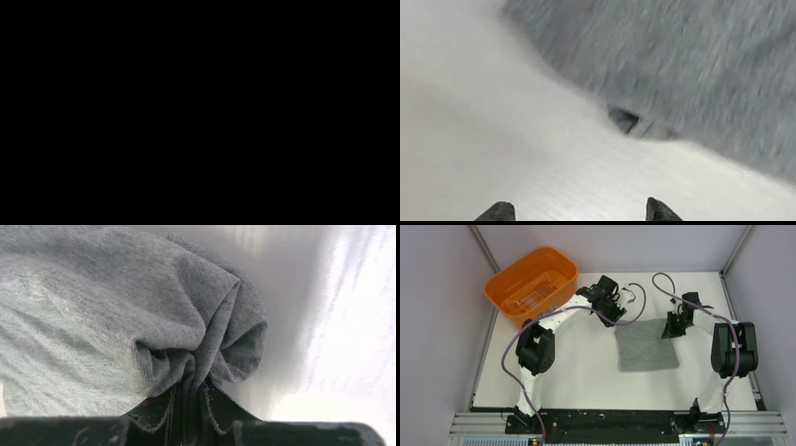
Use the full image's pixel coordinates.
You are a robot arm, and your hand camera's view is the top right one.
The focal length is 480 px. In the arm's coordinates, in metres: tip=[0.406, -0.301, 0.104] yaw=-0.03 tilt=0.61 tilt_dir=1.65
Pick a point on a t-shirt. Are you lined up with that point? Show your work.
T-shirt: pixel (765, 18)
Where the gripper would land if it went straight down: (592, 149)
Offset right in the picture: about 0.073 m
Offset up in the picture: about 0.059 m
Picture right, in the arm's axes = (cos(yaw), sin(yaw)) = (cos(-0.03), sin(-0.03)) = (1.000, -0.030)
Picture up, in the arm's axes = (-sin(yaw), cos(yaw)) = (0.030, 1.000)
Move = offset right * picture right + offset up * picture up = 0.073 * (1.000, -0.030) + 0.059 * (0.030, 1.000) = (0.075, 0.057) m
New position = tip + move = (0.406, -0.301) + (0.075, 0.057) = (0.481, -0.244) m
Length of the move = sqrt(0.075^2 + 0.057^2) = 0.094 m
Lined up (within 0.02 m)? 0.094 >= 0.02, so no
